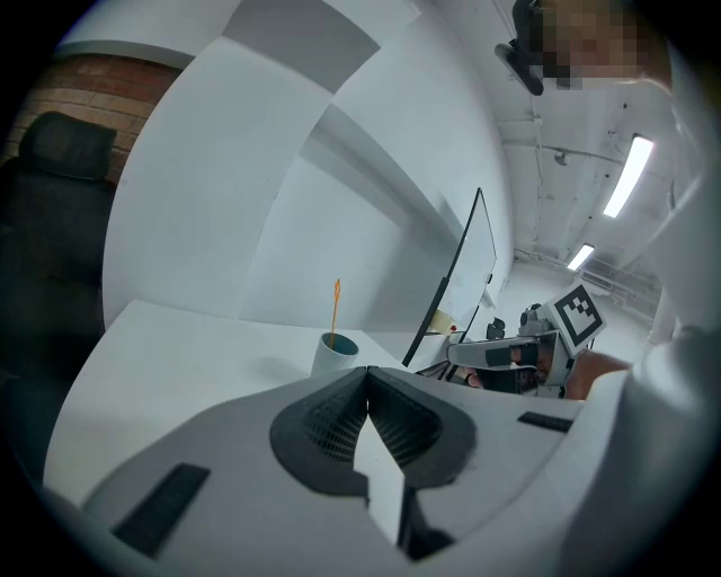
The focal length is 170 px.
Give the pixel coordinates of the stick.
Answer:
[337, 296]

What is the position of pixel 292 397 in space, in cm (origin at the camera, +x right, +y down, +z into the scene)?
(-3.1, 4.8, 6.4)

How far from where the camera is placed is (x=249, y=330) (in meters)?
0.403

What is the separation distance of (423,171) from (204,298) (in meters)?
0.960

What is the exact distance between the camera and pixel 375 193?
0.755 metres

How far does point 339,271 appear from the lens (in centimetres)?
79.1

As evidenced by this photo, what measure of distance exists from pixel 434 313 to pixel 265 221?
824 mm

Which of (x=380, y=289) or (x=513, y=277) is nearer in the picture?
(x=380, y=289)

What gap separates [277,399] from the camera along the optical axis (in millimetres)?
60

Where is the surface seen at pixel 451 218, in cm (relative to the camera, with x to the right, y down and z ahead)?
(55.9, -43.3, 96.4)

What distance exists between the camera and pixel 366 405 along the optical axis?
0.329 feet

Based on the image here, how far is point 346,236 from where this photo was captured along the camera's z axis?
0.747 meters

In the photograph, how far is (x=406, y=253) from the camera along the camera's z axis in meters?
1.035

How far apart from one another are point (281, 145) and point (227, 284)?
0.382 metres

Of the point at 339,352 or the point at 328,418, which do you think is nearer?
the point at 328,418

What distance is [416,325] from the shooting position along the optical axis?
4.768 ft

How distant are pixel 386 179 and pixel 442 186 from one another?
1.085 feet

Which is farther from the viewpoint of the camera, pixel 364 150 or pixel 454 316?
pixel 454 316
